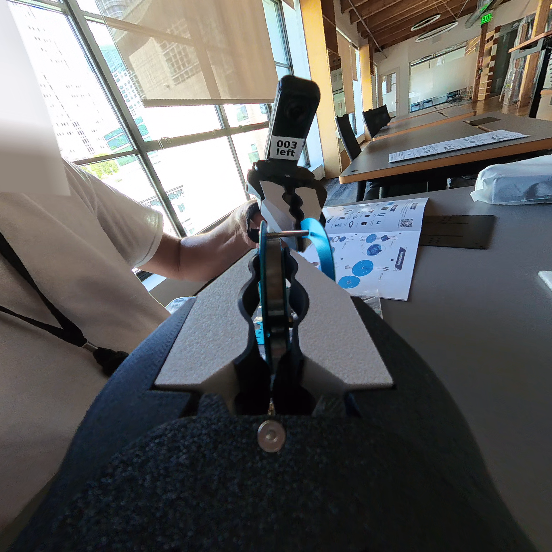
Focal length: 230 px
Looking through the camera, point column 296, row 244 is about 0.19 metres away.
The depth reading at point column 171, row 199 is 2.12 metres.
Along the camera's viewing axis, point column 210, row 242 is 0.44 metres out.
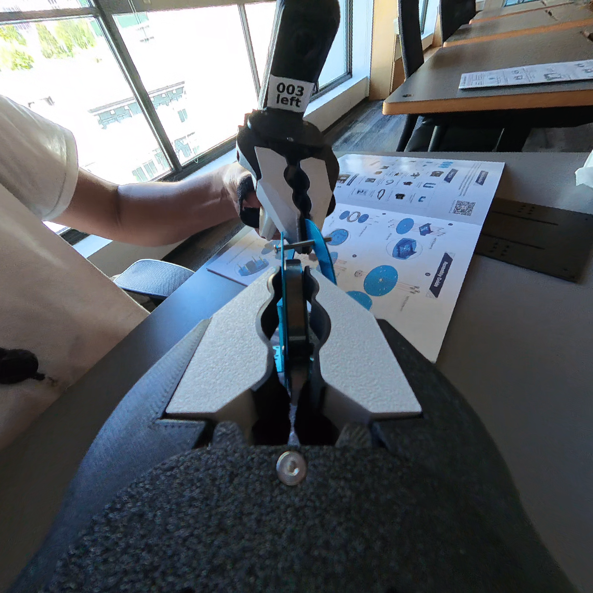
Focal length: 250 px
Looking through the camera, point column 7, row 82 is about 1.14 metres away.
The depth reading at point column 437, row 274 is 0.27 metres.
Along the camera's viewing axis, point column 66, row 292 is 0.29 metres out.
